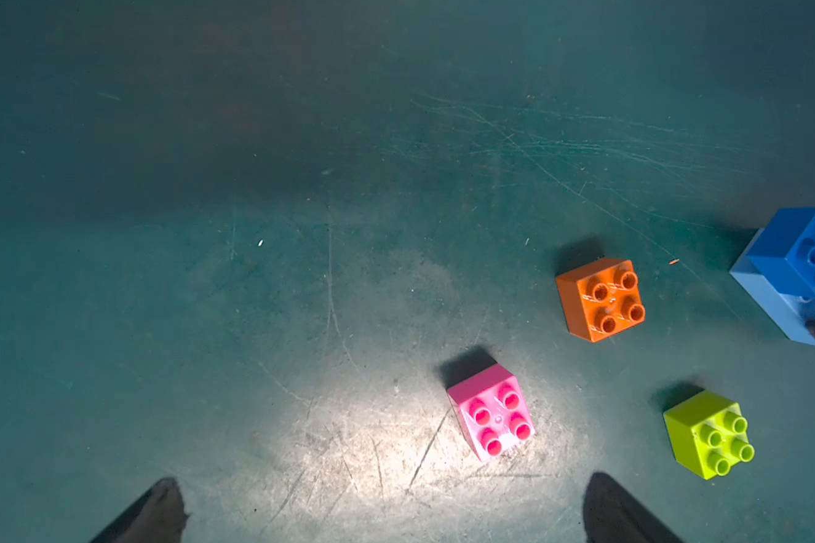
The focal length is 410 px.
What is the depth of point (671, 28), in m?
0.220
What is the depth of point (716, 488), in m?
0.248
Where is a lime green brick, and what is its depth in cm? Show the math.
Pixel: (707, 423)
Opposite edges: (672, 444), (746, 424)
Size in pixels = √((746 − 672)² + (444 − 424)²) = 77 px
Physical size ≈ 4.0 cm
Distance from the camera = focal length × physical size ÷ size in pixels = 410 × 4.0 ÷ 77 = 21.3 cm
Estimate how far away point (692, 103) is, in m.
0.226
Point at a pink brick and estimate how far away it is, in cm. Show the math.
Pixel: (490, 405)
Opposite edges: (461, 428), (523, 397)
Size in pixels = √((523 − 461)² + (428 − 397)²) = 69 px
Physical size ≈ 3.3 cm
Distance from the camera = focal length × physical size ÷ size in pixels = 410 × 3.3 ÷ 69 = 19.6 cm
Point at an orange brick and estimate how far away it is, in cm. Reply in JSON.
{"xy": [596, 289], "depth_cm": 20.1}
